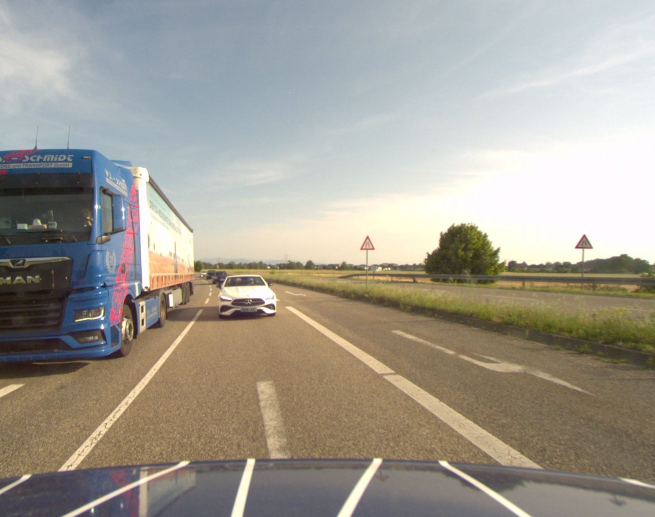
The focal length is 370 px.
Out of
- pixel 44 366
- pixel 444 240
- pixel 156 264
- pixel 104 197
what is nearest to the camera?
pixel 44 366

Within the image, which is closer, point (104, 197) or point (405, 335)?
point (104, 197)

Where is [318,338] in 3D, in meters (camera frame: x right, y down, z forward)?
(-0.30, 1.92, 9.03)

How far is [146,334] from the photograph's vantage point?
7.81m

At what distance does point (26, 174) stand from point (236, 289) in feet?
26.5

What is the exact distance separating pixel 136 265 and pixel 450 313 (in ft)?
28.2

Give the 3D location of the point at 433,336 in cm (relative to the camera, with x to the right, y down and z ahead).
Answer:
(237, 184, 940)

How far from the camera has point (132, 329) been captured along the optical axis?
693 centimetres

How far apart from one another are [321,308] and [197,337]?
7.25 meters

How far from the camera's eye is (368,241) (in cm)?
1948

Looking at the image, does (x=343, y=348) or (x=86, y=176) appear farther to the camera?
(x=343, y=348)

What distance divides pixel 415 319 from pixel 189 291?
11.1m

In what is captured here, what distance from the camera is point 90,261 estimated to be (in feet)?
16.6

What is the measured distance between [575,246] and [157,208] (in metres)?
20.4

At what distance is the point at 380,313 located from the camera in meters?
13.7

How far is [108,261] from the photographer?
18.4ft

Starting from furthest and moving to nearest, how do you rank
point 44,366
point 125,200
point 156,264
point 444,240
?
point 444,240
point 156,264
point 125,200
point 44,366

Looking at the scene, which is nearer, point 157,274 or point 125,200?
point 125,200

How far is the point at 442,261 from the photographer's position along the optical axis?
3572 centimetres

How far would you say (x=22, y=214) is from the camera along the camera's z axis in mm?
5938

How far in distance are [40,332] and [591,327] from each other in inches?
398

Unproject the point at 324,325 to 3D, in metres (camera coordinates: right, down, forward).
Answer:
(-0.17, 1.95, 10.97)

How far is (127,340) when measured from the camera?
21.1 ft
